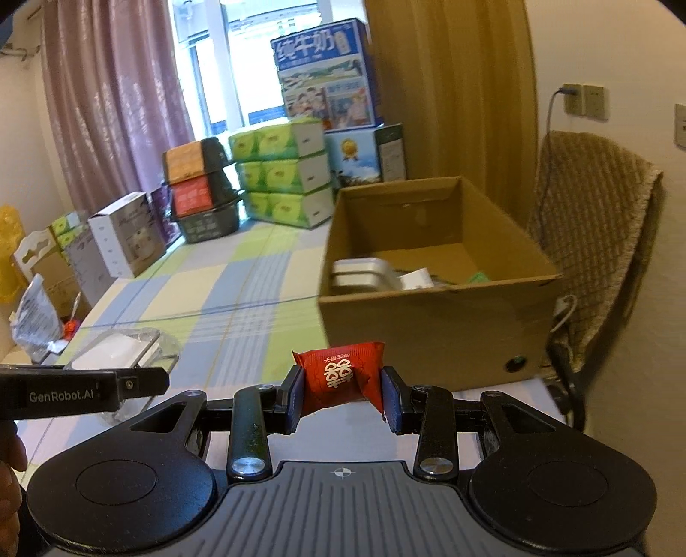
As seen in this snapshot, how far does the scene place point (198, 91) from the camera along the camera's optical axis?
7.776ft

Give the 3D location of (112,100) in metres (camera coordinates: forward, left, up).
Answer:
(1.196, 1.270, 1.088)

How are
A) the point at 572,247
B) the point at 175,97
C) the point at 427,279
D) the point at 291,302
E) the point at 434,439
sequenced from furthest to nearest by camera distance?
the point at 175,97 > the point at 572,247 > the point at 291,302 > the point at 427,279 > the point at 434,439

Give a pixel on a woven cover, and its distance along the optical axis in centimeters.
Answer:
(596, 223), 56.0 centimeters

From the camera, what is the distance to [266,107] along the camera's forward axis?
1.73 m

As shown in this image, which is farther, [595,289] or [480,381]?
[595,289]

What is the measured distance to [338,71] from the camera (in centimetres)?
60.4

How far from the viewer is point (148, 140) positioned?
1387 millimetres

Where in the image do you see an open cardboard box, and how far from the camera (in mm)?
(429, 317), 256 mm

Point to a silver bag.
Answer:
(37, 321)

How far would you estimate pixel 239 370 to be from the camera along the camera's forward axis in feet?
1.29

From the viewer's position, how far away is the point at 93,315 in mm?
580

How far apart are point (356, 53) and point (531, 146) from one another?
0.61 m

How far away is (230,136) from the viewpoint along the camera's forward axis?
736 mm

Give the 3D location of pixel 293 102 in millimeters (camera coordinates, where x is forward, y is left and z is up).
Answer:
(677, 117, 473)

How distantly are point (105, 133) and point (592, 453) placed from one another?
2104 mm

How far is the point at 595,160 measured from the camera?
522 millimetres

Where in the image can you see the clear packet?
[124,349]

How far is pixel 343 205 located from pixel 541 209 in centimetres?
62.6

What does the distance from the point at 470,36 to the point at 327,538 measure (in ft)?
3.33

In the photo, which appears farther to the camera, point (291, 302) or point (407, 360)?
point (291, 302)
